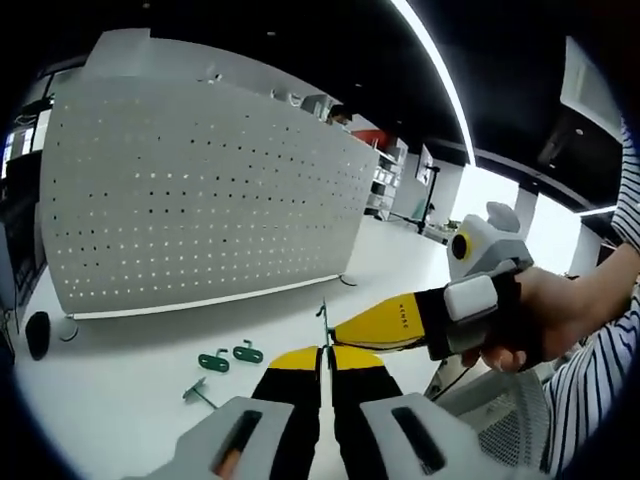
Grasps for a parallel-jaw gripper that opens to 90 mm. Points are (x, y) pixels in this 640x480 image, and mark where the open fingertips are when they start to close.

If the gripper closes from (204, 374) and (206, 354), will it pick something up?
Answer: Yes

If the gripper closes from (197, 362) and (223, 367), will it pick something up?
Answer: No

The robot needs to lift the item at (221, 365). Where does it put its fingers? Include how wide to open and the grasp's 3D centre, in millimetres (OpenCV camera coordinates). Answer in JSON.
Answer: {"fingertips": [[193, 360], [235, 365]], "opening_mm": 61, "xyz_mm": [-148, 160, 232]}

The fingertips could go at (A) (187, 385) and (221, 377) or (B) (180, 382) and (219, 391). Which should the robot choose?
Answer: B

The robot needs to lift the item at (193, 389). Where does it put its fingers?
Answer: [[173, 404], [219, 379]]

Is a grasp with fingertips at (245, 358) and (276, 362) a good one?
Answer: No

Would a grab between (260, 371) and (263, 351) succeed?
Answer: Yes

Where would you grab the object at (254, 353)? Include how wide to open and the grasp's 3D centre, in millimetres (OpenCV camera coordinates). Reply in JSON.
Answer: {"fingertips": [[258, 372], [262, 349]], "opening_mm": 47, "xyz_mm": [-88, 164, 266]}

